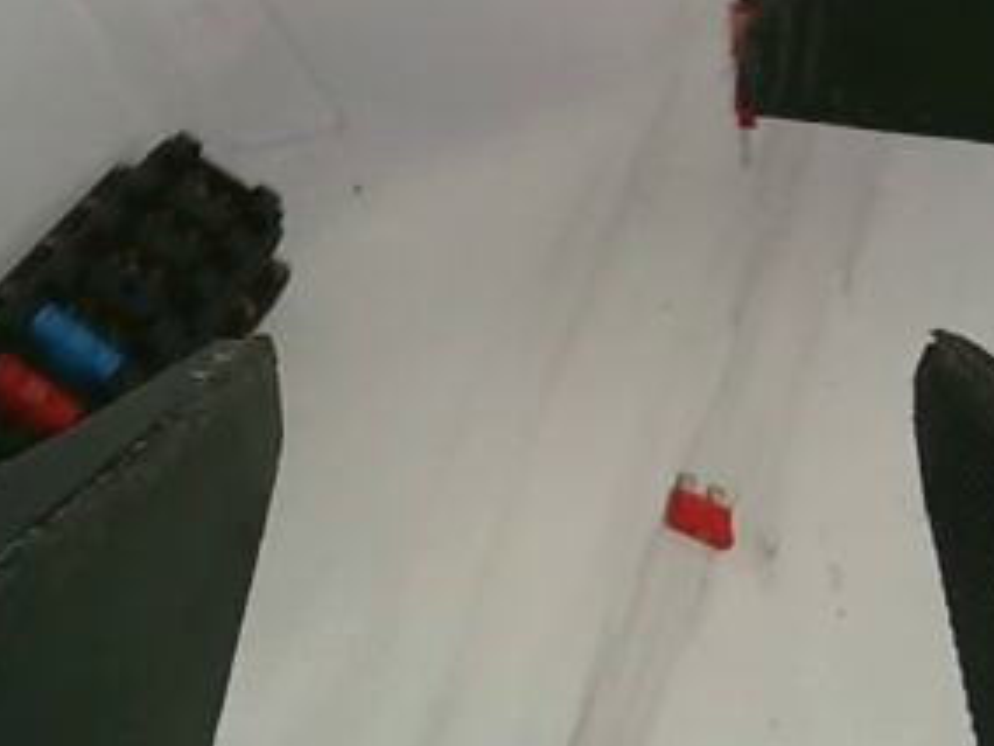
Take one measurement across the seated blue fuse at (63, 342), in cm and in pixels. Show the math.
Actual span ≈ 1.9 cm
Endpoints: (34, 321), (110, 377)
Span in pixels = √((110 − 34)² + (377 − 321)²) = 94 px
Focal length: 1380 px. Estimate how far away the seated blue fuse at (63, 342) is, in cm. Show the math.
Depth = focal length × actual span / span in pixels = 1380 × 1.9 / 94 = 27.9 cm
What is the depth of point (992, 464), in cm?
12.2
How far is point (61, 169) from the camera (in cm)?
34.2
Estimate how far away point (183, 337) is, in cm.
29.9
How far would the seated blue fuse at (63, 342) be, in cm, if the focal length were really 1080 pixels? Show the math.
Depth = focal length × actual span / span in pixels = 1080 × 1.9 / 94 = 21.8 cm
